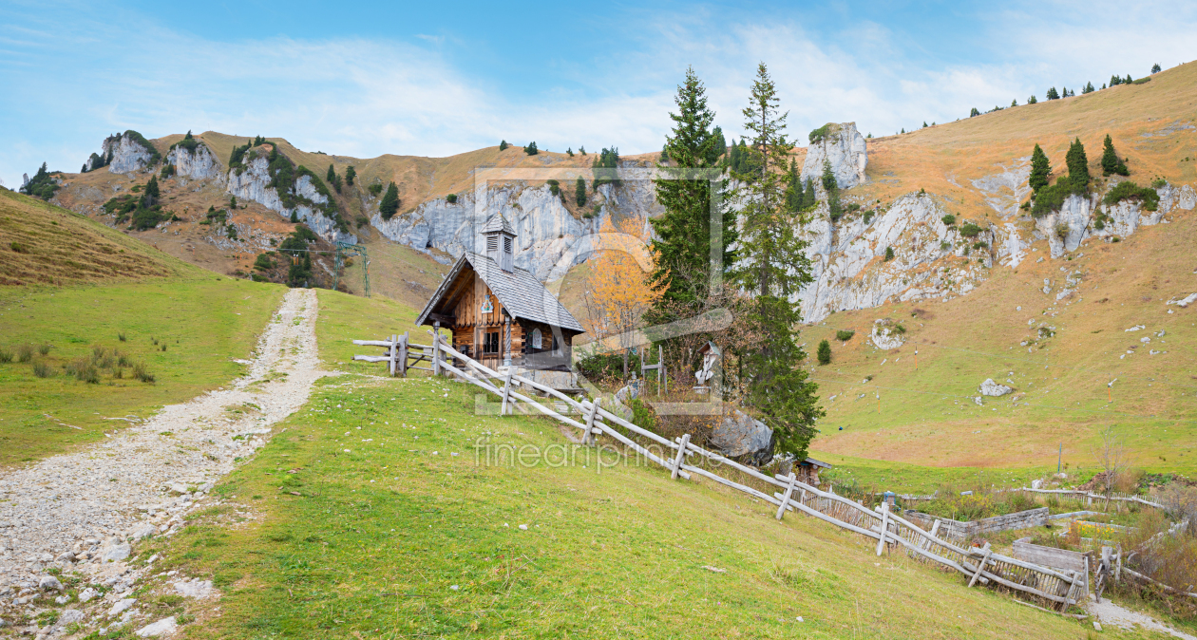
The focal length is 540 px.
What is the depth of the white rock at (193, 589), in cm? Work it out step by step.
Endpoints: (174, 585), (212, 590)
True size ≈ 40.6 cm
Size in the image = √((212 − 174)² + (590 − 585)²) = 38 px
Depth = focal length × true size ÷ size in the image = 540 × 40.6 ÷ 38 = 576.9 cm
